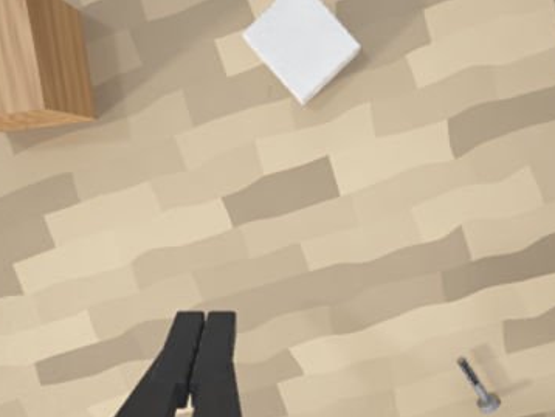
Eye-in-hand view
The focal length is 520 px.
- Depth to the surface at (448, 123), please. Reply in plain English.
- That's 8.4 inches.
- Camera-to-block seen at (301, 41) range? Reply in plain English.
- Looks like 7.8 inches.
- From this vantage point, how far off is the surface at (427, 121)? Reply in plain English.
- Maybe 8.4 inches.
- Depth of the bolt seen at (486, 397) from the viewer? Reply in plain English.
- Its depth is about 8.4 inches.
- Work out how far the surface at (392, 315) is from the camera's viewpoint. Reply in plain English.
- Approximately 8.7 inches.
